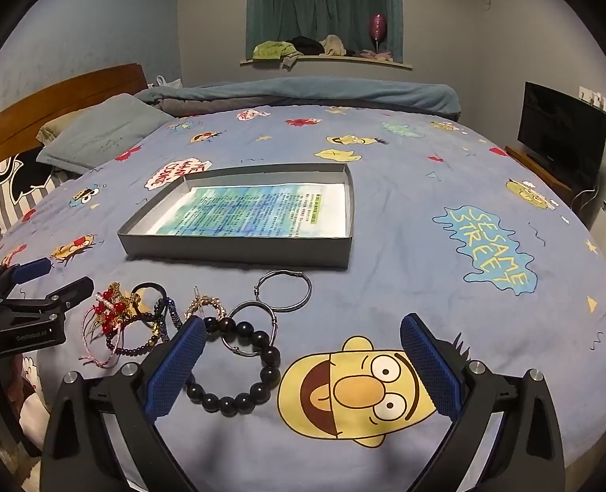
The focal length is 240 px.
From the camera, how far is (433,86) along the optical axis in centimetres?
91.3

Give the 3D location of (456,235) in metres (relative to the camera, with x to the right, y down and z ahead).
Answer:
(0.194, -0.014, 0.263)

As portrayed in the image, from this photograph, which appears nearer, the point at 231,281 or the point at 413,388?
the point at 413,388

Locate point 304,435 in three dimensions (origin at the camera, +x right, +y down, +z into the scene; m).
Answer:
(0.002, 0.131, 0.130)

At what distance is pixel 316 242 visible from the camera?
0.695ft

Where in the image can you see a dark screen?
(560, 131)

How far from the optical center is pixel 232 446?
0.121 metres

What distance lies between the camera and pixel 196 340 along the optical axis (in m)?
0.096

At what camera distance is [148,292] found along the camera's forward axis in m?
0.220

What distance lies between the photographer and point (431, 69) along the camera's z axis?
5.303ft

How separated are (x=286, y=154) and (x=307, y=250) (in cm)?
35.5

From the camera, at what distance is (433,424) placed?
0.393 feet

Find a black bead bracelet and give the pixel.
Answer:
(245, 371)

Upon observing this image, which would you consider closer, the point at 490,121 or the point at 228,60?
the point at 490,121

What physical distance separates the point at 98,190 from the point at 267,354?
0.639m

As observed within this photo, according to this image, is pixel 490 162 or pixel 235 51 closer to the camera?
pixel 490 162

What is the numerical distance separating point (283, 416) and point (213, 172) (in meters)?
0.377

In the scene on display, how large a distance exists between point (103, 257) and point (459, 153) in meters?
0.800

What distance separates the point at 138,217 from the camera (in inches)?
11.64
